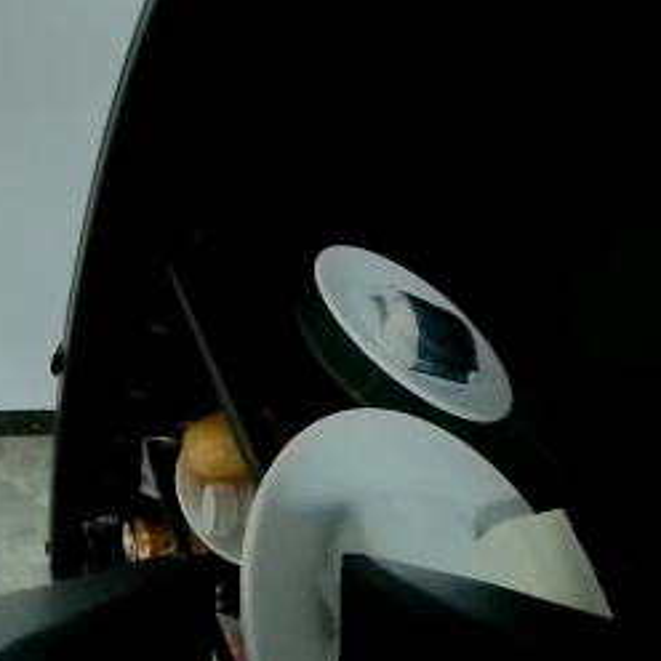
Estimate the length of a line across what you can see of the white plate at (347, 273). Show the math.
Real size: about 14.4 cm
Opposite edges: (321, 253), (505, 411)
Size in pixels = sqrt((505 - 321)^2 + (411 - 253)^2) = 243 px
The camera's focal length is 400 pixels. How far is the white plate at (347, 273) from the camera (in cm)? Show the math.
Distance from the camera = focal length * real size / size in pixels = 400 * 14.4 / 243 = 23.7 cm
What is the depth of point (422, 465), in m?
0.13
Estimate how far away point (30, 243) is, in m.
0.46
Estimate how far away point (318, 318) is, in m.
0.21
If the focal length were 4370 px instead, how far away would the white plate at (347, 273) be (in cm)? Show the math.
Distance from the camera = focal length * real size / size in pixels = 4370 * 14.4 / 243 = 259.0 cm
